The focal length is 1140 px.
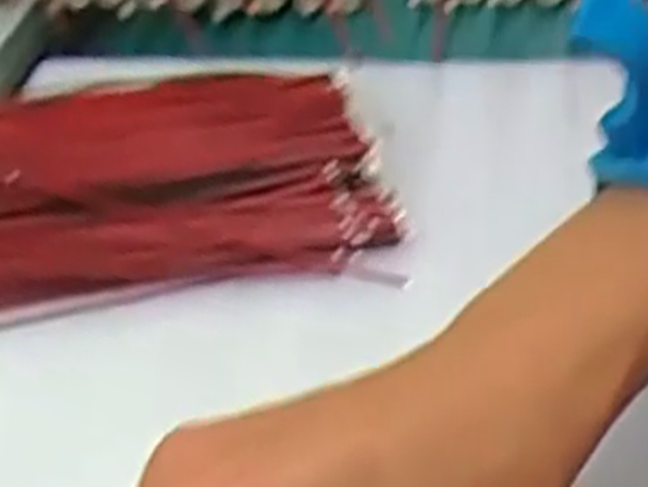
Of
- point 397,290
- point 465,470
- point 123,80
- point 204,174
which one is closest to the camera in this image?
point 465,470

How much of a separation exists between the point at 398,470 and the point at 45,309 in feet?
0.550

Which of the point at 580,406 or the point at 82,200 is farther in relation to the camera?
the point at 82,200

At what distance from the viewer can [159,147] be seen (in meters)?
0.367

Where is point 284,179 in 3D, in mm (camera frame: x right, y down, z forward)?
(-12, -20, 351)

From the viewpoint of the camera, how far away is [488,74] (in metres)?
0.400

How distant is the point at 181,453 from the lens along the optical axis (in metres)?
0.205

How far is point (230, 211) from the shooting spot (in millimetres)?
346

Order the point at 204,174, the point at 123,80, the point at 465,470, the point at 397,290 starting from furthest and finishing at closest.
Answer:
the point at 123,80
the point at 204,174
the point at 397,290
the point at 465,470

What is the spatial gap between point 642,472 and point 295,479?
0.413ft

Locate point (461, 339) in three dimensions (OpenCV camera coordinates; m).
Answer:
(0.027, 0.019, 0.224)

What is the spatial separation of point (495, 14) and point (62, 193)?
187 millimetres

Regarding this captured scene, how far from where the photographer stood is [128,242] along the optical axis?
34.0 cm

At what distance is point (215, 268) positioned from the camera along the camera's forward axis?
33.4 centimetres

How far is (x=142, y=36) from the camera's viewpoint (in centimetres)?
44.0

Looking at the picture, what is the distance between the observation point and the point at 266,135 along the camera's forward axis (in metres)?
0.364

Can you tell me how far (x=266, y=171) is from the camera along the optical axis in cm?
35.3

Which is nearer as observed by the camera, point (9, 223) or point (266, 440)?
point (266, 440)

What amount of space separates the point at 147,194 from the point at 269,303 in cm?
5.6

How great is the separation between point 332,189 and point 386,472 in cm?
16.5

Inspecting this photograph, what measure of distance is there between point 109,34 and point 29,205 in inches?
4.64

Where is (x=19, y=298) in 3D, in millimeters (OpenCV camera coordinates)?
(-88, 16, 334)

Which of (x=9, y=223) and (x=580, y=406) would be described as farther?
(x=9, y=223)
